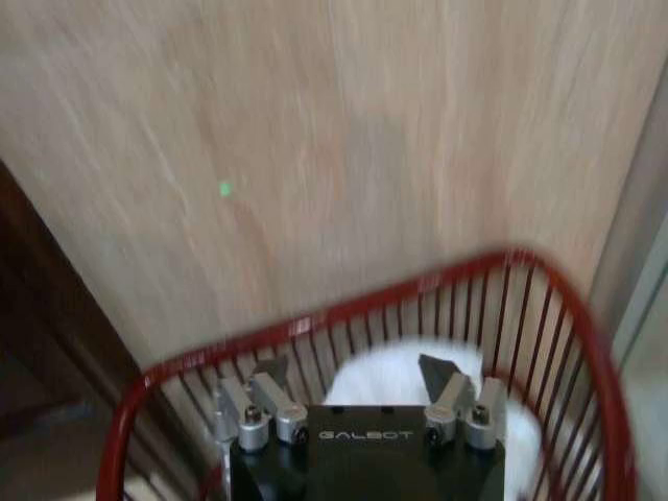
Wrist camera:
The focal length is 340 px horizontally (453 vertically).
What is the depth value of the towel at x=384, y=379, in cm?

30.5 centimetres.

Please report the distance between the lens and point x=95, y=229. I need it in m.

0.268 metres.

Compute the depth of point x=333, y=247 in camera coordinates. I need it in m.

0.301 metres.

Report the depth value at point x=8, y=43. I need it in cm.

20.2 centimetres.

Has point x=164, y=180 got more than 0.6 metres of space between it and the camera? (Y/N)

N.

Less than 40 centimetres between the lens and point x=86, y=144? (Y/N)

Y.

